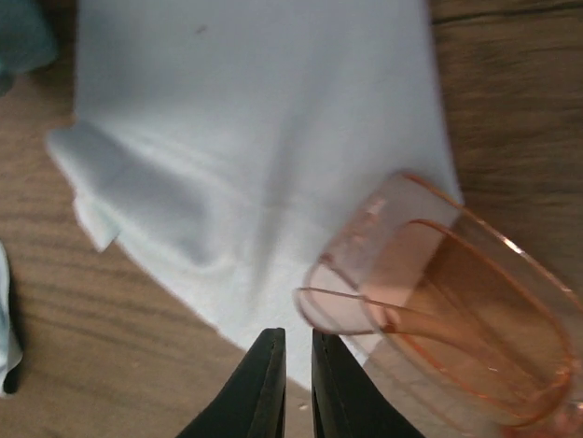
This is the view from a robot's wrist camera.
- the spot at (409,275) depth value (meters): 0.11
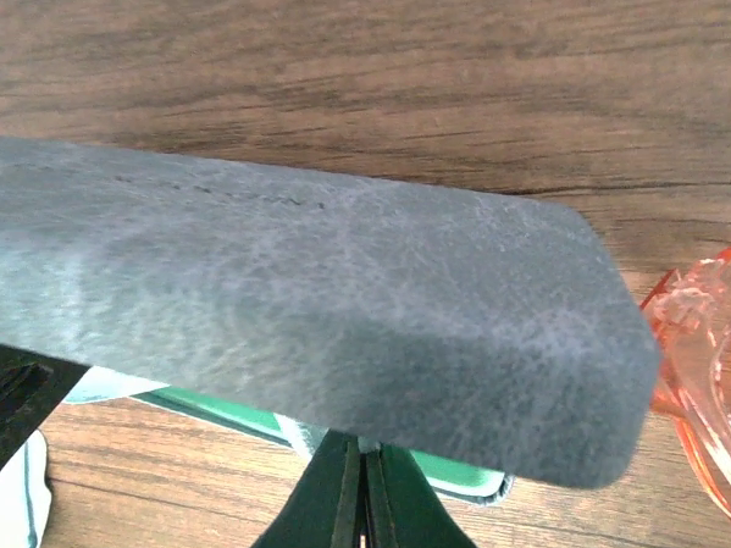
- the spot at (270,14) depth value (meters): 0.12
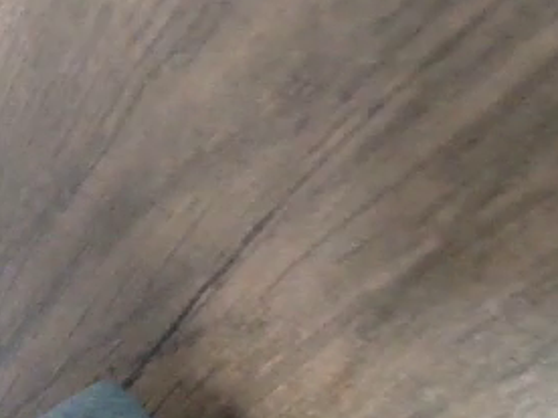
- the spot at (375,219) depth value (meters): 0.11
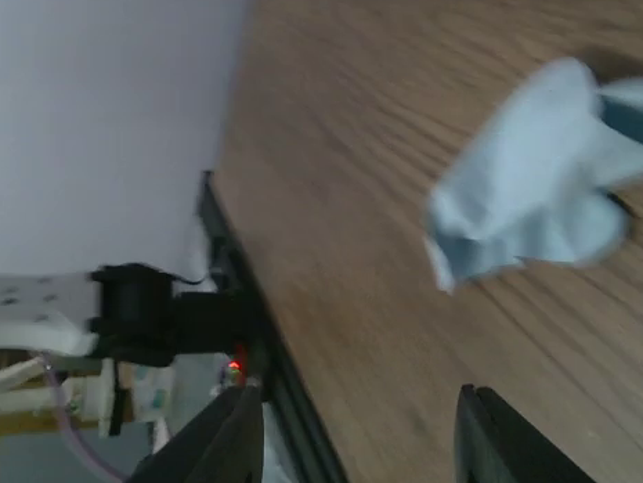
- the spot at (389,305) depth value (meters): 0.33
